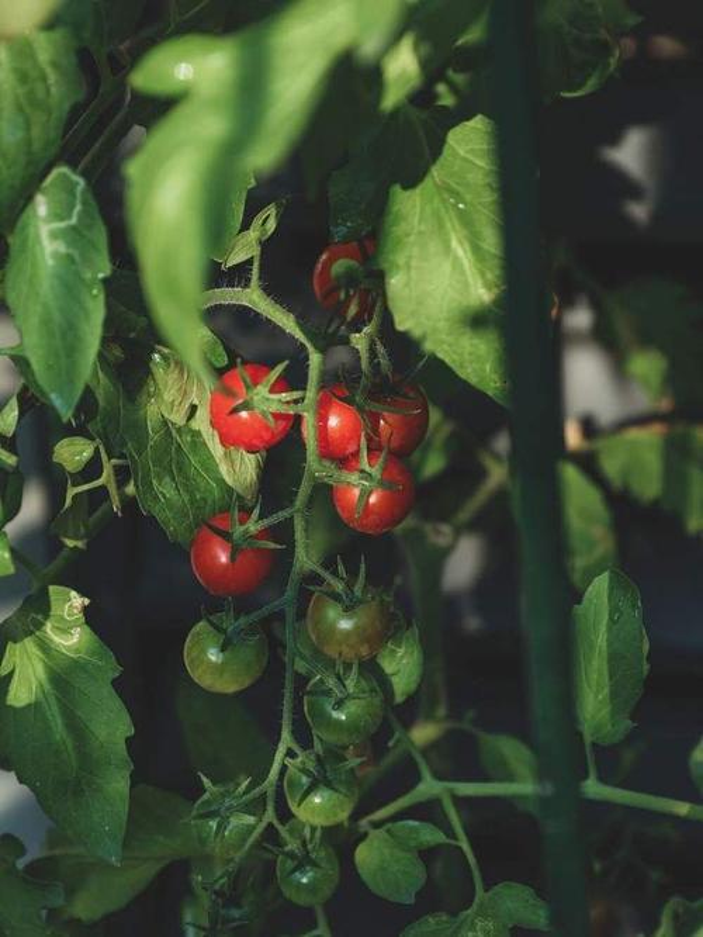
How long is the tomato cluster, measured along its longest visible side? (in cm)
18.8cm

The cherry tomato near (246, 419) less wide than 6cm? True or false?
true

Looking at the picture, what's the actual width of the green unripe tomato near (308, 871)? (in cm)
1.9cm

How far is the tomato cluster near (359, 502) from the green unripe tomato near (308, 871)? (in cm)
11.5cm

